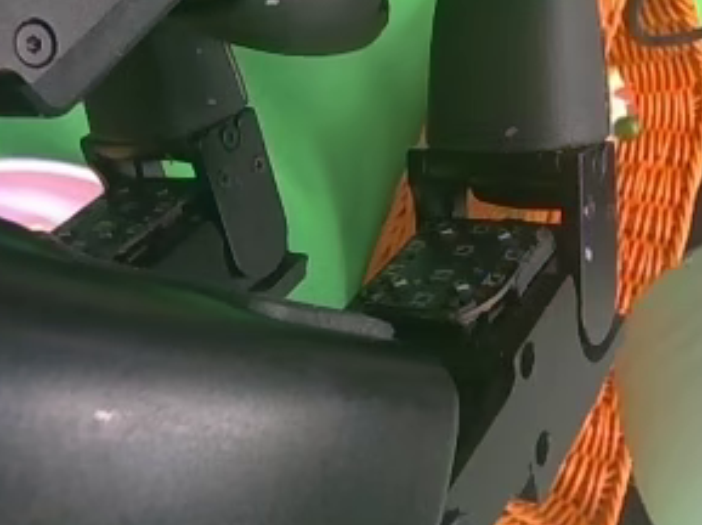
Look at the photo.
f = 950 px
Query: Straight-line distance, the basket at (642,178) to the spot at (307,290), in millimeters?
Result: 246 mm
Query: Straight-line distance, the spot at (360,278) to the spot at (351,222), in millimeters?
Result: 25 mm
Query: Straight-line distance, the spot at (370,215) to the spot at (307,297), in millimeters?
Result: 50 mm
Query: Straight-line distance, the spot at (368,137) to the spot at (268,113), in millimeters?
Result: 63 mm
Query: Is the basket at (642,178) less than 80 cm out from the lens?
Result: yep
